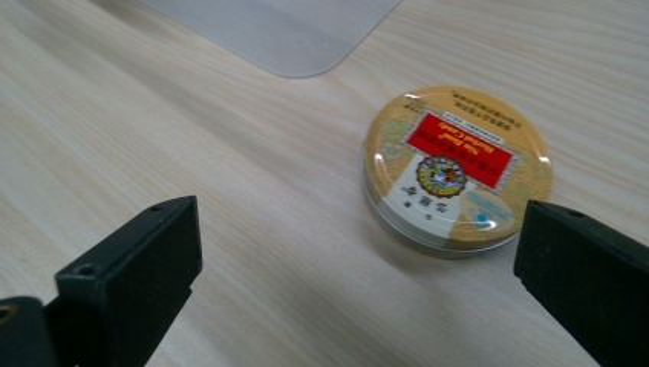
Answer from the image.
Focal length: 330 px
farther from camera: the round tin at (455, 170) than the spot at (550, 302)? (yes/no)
Yes

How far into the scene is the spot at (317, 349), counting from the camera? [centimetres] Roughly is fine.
12 cm

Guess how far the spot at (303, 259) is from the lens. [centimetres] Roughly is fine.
13 cm

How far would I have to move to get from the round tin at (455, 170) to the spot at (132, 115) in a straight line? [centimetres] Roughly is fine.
16 cm

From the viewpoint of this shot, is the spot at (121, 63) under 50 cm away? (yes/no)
Yes

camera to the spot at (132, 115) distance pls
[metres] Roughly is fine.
0.17 m

